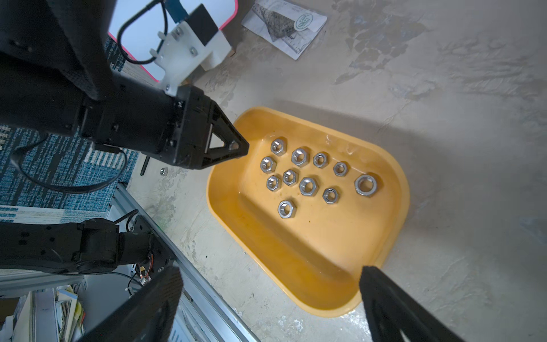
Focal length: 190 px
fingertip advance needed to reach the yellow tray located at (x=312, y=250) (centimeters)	12.2
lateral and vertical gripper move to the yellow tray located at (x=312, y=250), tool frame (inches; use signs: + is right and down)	[2.2, 4.6]
